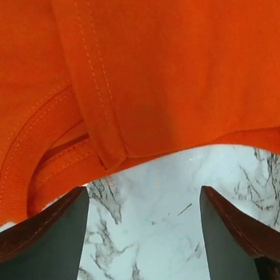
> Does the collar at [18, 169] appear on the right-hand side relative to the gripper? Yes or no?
No
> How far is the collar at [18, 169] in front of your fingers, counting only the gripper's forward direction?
3.1 cm ahead.
